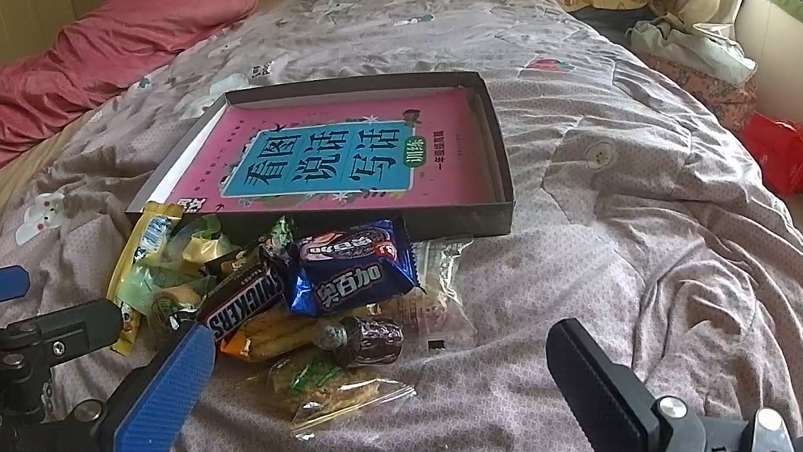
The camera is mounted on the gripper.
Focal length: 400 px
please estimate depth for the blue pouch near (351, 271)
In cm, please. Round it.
19 centimetres
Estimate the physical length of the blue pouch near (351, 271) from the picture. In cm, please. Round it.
7 centimetres
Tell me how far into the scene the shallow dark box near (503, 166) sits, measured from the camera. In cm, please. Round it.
29 centimetres
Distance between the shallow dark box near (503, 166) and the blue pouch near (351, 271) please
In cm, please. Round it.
16 centimetres
